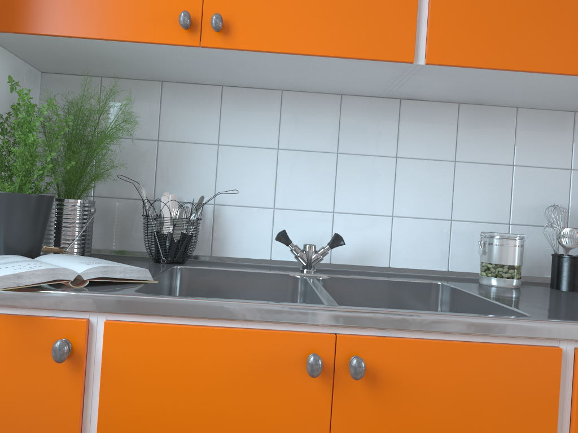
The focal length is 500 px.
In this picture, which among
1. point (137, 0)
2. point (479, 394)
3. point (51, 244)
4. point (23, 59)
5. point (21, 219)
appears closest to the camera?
point (479, 394)

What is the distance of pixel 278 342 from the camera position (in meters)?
0.89

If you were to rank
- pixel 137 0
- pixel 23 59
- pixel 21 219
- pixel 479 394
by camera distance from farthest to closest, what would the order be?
pixel 23 59
pixel 137 0
pixel 21 219
pixel 479 394

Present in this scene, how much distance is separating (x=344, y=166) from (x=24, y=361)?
1.04 meters

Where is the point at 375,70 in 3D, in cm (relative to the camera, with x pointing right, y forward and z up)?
(26, 129, 36)

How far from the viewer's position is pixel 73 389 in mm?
877

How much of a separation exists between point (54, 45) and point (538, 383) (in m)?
1.32

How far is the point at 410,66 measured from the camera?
49.1 inches

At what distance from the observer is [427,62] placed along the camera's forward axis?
1.21 metres

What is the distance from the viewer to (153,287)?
3.63 ft

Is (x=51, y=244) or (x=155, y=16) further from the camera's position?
(x=51, y=244)

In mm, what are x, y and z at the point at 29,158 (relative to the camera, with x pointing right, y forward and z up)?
(-534, 1093, 114)

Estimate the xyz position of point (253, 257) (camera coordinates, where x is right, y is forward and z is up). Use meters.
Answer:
(-0.06, 1.56, -0.15)

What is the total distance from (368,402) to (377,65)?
799 mm

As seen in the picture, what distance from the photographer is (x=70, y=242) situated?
1338 mm

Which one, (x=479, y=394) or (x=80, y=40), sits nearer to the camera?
(x=479, y=394)

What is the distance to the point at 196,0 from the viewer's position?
120 centimetres

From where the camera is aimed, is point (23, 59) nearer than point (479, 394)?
No

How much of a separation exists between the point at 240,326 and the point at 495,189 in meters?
1.06

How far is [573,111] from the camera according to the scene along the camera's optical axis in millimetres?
1592

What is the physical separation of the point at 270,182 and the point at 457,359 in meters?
0.83

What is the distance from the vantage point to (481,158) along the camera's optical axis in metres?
1.58

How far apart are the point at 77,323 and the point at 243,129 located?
85 cm
